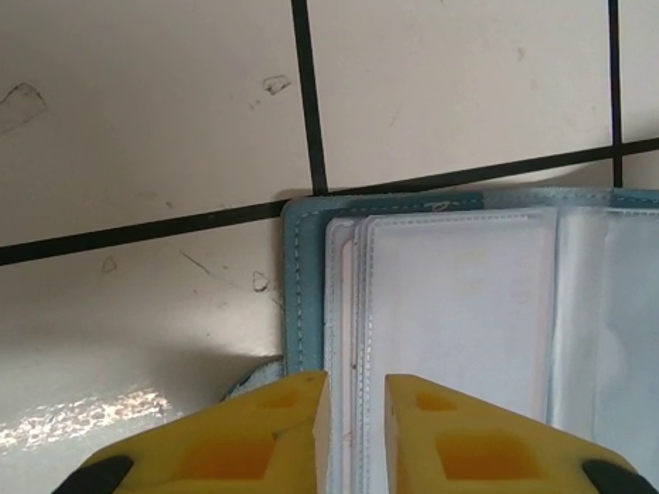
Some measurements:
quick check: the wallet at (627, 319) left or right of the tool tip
Right!

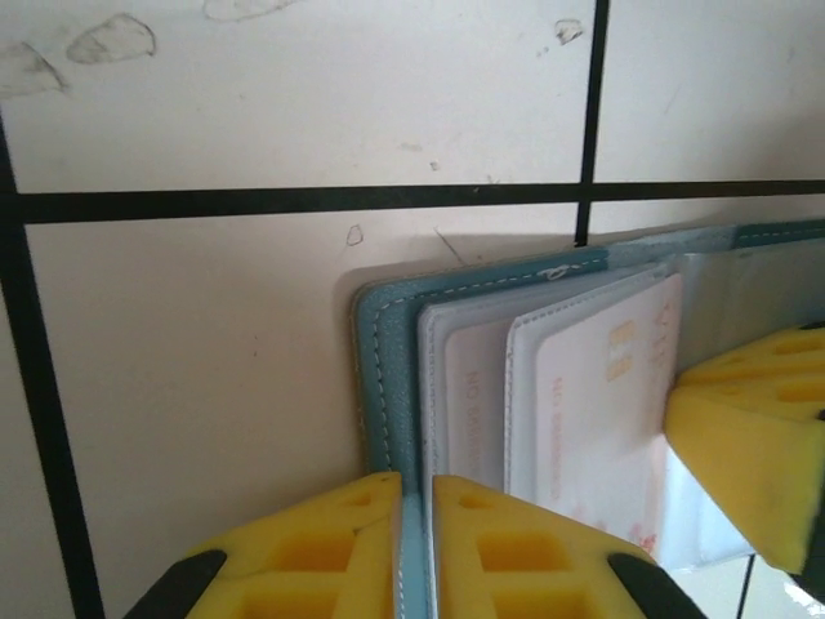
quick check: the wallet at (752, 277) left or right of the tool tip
Right!

